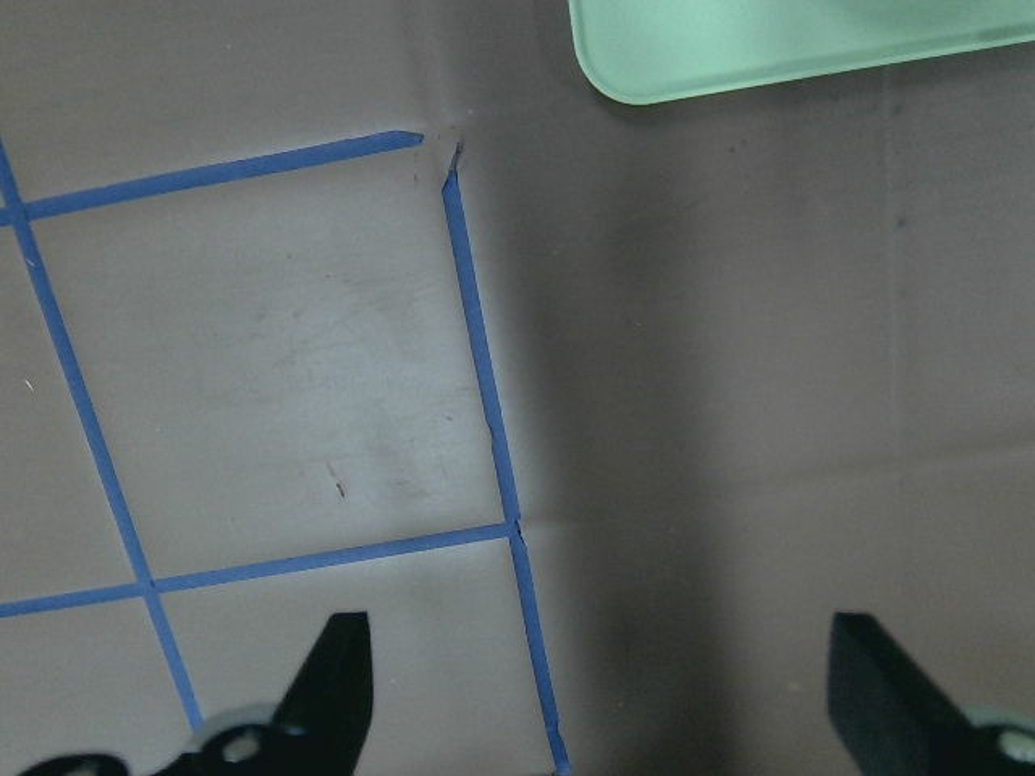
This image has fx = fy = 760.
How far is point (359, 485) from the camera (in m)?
0.472
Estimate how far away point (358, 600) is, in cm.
49.6
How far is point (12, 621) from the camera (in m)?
0.499
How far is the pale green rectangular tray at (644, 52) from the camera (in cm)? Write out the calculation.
Physical span: about 20.2 cm
Edges: (578, 51), (959, 51)
Span in pixels = 959 - 578 = 381 px
Distance from the camera = focal length * physical span / span in pixels = 760 * 20.2 / 381 = 40.3 cm
